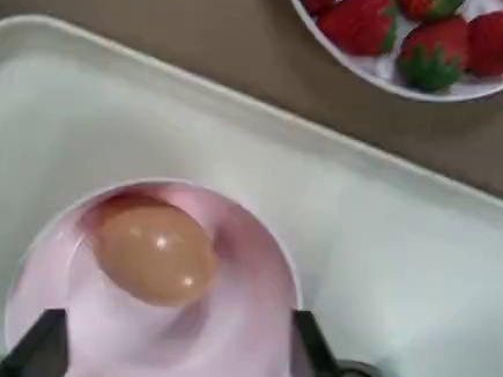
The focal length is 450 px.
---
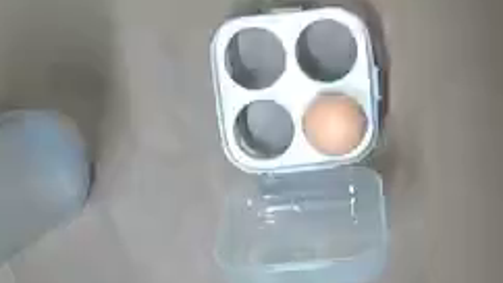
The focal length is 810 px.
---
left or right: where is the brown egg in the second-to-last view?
left

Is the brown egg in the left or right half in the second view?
right

